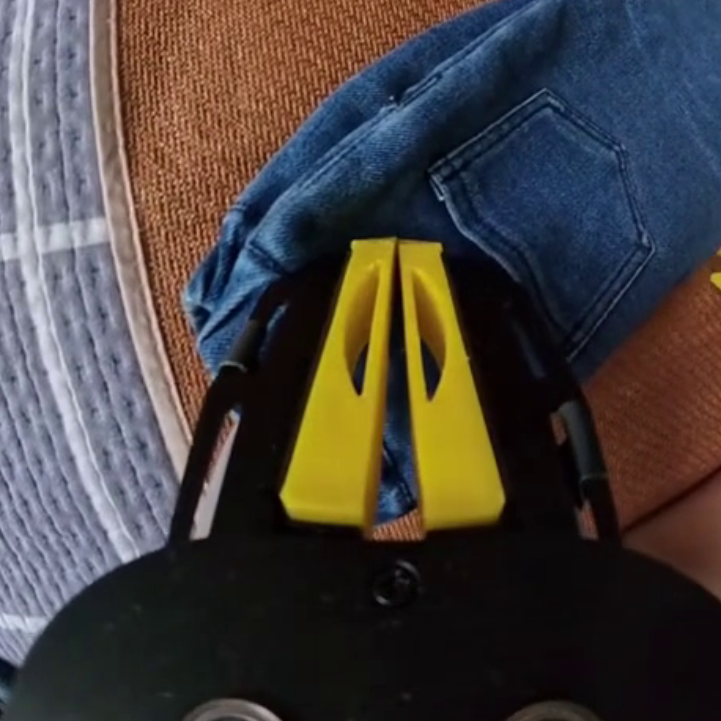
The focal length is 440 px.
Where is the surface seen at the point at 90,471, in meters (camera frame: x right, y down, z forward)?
(-0.172, 0.079, 0.259)

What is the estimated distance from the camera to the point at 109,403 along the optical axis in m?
0.256

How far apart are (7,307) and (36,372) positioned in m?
0.043

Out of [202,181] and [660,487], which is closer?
[202,181]

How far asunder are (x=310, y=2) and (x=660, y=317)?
0.414 metres

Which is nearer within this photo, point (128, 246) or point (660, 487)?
point (128, 246)

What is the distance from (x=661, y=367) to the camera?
1.248 ft

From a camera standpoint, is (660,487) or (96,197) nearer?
(96,197)

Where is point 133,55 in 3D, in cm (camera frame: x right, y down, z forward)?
(-15.0, -17.9, 21.2)

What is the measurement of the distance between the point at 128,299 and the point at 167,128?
107mm

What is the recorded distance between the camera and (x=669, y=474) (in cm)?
41.4

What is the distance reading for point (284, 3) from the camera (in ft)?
0.748

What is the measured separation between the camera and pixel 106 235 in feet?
0.774

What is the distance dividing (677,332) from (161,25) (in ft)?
1.702

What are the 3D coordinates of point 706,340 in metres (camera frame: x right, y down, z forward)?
(0.369, 0.000, 0.392)

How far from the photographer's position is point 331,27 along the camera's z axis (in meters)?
0.239

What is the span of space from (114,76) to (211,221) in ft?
0.371

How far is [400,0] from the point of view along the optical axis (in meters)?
0.247

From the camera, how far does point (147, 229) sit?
24.0 cm

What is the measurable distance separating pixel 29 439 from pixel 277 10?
328mm

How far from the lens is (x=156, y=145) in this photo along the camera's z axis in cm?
23.1
